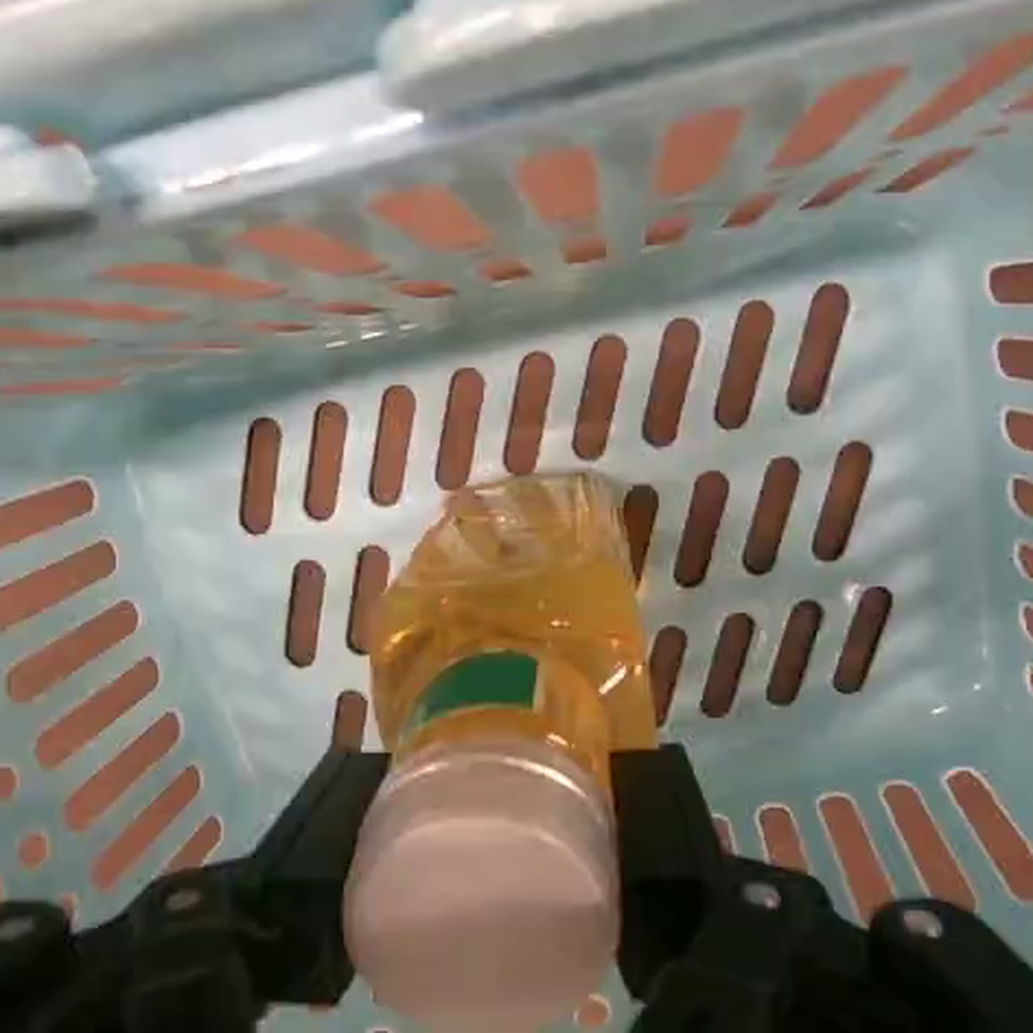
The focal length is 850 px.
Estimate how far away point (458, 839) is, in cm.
10.2
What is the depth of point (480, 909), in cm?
10.4
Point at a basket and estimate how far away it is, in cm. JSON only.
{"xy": [883, 283], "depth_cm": 24.1}
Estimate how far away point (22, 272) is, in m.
0.098
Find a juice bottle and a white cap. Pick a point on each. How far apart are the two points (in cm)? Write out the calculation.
Juice bottle: at (526, 939), depth ≈ 10.5 cm
White cap: at (482, 913), depth ≈ 10.4 cm
Offset across the image ≈ 0.7 cm
Depth offset = 10.5 − 10.4 = 0.1 cm
Distance = √(offset across the image² + depth offset²) = √(0.7² + 0.1²) = 0.7 cm
